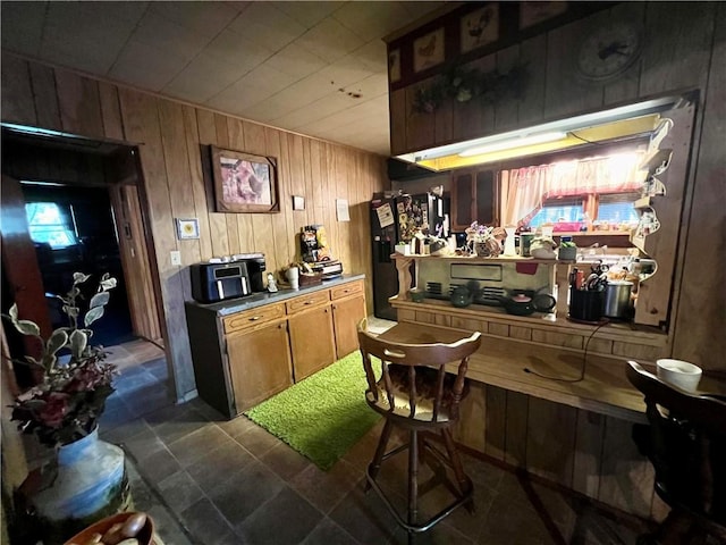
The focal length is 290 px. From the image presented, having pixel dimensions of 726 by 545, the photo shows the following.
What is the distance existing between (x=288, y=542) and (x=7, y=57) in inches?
120

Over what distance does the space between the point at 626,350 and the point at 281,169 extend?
313 centimetres

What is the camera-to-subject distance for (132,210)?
354cm

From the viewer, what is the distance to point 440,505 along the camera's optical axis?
148 centimetres

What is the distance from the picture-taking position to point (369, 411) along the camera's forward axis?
225 centimetres

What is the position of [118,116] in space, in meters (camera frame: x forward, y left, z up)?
(2.10, 1.77, 1.13)

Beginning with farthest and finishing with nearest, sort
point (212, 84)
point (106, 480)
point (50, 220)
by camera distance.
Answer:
point (50, 220), point (212, 84), point (106, 480)

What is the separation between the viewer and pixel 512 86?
4.53 ft

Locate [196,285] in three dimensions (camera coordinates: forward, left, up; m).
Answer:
(2.45, 1.40, -0.11)

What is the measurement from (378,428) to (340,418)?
0.30 meters

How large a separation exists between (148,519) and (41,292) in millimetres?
3194

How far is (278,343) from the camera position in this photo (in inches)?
101

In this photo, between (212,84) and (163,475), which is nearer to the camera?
(163,475)

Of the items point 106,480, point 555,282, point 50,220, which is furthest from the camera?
point 50,220

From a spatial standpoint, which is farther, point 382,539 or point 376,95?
point 376,95

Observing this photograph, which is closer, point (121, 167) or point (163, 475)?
point (163, 475)

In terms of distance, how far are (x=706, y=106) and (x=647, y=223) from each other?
0.45m

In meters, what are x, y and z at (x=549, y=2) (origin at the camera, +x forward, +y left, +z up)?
(1.27, -0.82, 1.18)

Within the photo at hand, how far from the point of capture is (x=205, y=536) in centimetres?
138

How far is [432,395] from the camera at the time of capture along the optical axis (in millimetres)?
1420

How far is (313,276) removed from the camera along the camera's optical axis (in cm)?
305

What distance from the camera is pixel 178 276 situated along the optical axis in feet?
8.09

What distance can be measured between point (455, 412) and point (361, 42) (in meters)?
2.06
